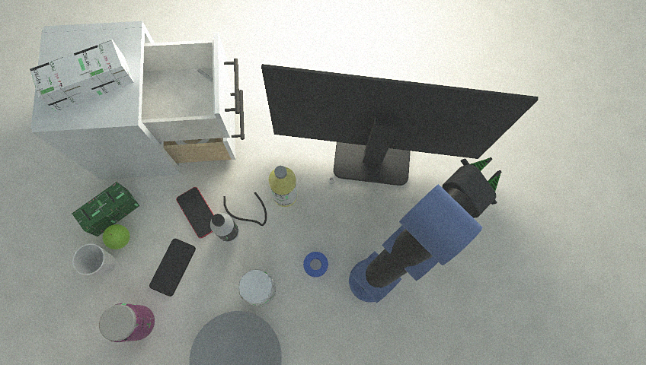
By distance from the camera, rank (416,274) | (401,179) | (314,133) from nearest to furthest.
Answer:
(416,274), (314,133), (401,179)

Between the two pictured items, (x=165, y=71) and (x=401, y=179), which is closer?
(x=165, y=71)

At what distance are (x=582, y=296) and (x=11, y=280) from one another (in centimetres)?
154.2

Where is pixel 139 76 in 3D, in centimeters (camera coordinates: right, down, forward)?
(-41.4, -24.0, 103.6)

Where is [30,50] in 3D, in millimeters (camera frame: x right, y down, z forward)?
(-914, -413, 1432)

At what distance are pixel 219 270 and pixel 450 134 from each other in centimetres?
70.8

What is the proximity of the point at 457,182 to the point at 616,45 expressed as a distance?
3.293 ft

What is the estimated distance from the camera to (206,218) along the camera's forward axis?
128.2cm

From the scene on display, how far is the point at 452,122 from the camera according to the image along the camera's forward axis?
1.08m

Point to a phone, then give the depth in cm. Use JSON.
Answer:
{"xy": [196, 211], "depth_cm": 128.7}

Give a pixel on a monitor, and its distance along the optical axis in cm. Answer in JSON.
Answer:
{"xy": [381, 115], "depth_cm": 109.0}

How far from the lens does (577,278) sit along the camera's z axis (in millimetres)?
1268

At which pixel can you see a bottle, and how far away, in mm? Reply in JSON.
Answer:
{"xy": [224, 227], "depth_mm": 1152}

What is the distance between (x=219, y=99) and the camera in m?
1.04

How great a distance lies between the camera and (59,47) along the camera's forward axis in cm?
105.2

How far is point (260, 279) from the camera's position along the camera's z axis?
1137mm

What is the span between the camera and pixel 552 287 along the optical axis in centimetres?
126.0

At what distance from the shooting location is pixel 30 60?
142.2cm

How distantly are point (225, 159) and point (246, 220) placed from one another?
188mm

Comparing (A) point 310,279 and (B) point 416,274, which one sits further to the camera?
(A) point 310,279
